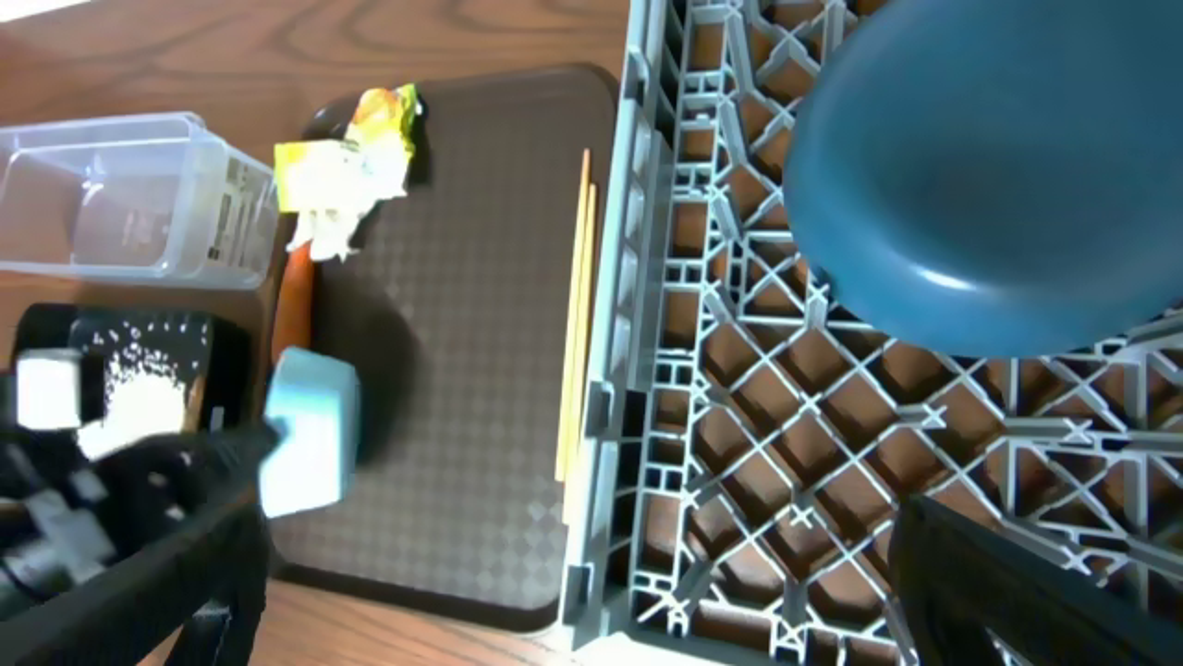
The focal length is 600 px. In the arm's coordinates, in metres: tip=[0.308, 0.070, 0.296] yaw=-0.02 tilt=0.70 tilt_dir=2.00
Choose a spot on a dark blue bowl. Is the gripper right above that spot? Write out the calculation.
Dark blue bowl: pixel (984, 172)
Going straight down, the gripper lands at: (752, 474)
Offset right in the image ≈ 0.113 m
Offset up in the image ≈ 0.135 m
Image right, in the arm's axes = (cos(yaw), sin(yaw)) = (cos(-0.02), sin(-0.02)) = (1.000, -0.020)
Image up, in the arm's axes = (-sin(yaw), cos(yaw)) = (0.020, 1.000)
Move = offset right · image right + offset up · image up = 0.113 · (1.000, -0.020) + 0.135 · (0.020, 1.000) = (0.116, 0.133) m
Target = tip + move = (0.308, 0.070) + (0.116, 0.133) = (0.424, 0.203) m
Length of the move = √(0.116² + 0.133²) = 0.176 m
Lined up (within 0.02 m)? 0.176 ≥ 0.02, so no
